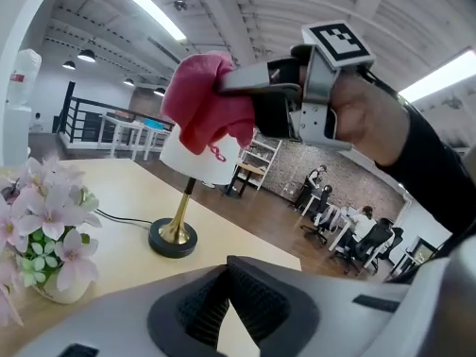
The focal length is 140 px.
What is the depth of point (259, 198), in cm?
389.1
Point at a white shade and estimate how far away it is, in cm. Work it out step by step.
Position in the image: (207, 167)
Edge pixels: (164, 144), (235, 163)
Apparent size = √((235 − 164)² + (163 − 144)²) = 73 px
Real size ≈ 13.4 cm
Distance from the camera = focal length × real size ÷ apparent size = 140 × 13.4 ÷ 73 = 25.7 cm
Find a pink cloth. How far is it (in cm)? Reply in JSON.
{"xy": [204, 114], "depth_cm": 17.3}
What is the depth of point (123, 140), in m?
3.01
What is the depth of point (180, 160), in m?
0.23
